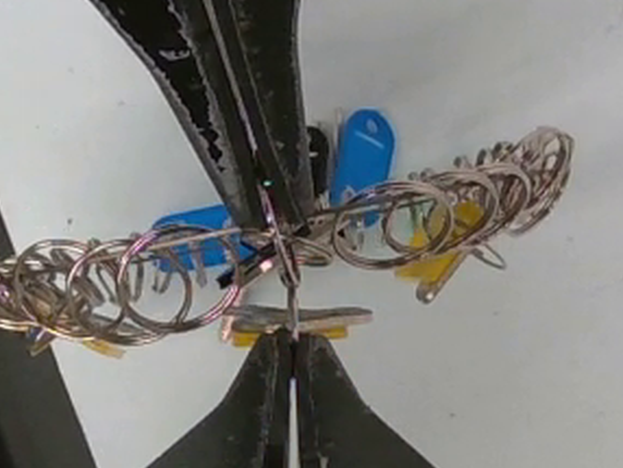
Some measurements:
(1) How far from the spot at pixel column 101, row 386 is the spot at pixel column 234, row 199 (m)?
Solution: 0.213 metres.
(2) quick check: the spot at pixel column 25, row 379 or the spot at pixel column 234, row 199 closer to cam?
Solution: The spot at pixel column 234, row 199.
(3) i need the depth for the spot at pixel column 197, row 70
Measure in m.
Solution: 0.118 metres.
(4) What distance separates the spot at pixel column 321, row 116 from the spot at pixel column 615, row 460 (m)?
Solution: 0.177 metres.
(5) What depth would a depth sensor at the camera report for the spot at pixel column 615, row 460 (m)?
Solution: 0.331 metres.
